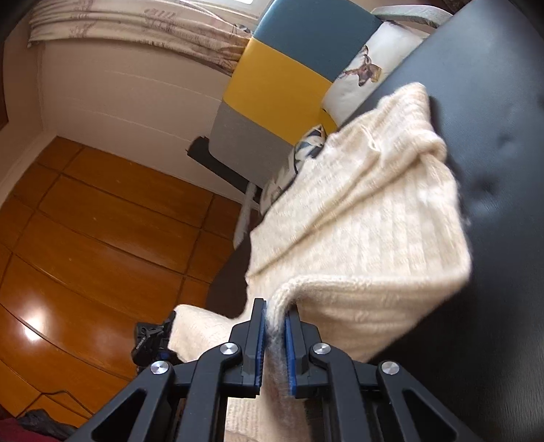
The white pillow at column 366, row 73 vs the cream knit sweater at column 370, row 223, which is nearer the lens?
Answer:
the cream knit sweater
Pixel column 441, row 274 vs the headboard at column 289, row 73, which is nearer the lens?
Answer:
pixel column 441, row 274
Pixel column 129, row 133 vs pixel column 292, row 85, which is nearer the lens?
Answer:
pixel column 292, row 85
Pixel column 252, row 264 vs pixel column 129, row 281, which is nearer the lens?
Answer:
pixel column 252, row 264
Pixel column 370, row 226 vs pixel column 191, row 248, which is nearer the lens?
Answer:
pixel column 370, row 226
